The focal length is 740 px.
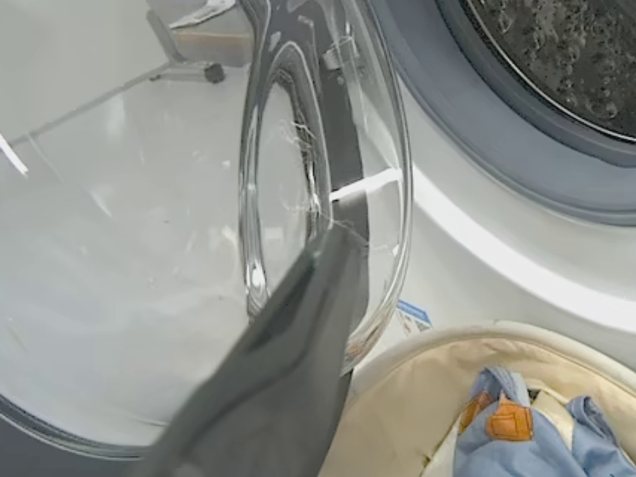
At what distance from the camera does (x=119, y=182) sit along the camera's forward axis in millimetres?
347

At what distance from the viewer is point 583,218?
48.7 cm

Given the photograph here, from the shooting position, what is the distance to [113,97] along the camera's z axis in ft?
1.134

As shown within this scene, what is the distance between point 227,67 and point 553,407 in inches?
12.16

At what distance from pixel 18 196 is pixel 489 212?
362 mm

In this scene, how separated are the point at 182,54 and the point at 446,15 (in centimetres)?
24.6

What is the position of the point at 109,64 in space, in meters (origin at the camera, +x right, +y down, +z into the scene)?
(-0.090, -0.077, 0.343)

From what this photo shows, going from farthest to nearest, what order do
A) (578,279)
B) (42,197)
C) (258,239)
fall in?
(578,279) → (258,239) → (42,197)

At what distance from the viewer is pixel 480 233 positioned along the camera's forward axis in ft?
1.946

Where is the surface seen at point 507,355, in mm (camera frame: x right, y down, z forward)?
(153, 97, 601)

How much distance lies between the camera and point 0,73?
1.019 ft

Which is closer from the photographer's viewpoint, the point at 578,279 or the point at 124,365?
the point at 124,365

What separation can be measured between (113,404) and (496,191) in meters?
0.323

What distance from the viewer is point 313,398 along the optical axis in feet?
0.291

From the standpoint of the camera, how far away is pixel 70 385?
0.327 meters

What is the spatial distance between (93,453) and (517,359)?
0.353 m

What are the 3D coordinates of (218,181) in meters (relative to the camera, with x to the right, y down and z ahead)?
(-0.047, -0.029, 0.379)

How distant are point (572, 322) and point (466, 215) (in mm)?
124

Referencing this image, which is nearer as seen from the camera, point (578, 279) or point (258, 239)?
point (258, 239)

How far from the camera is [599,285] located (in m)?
0.516

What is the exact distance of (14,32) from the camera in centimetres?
31.5

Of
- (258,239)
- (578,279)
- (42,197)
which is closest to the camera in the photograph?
(42,197)
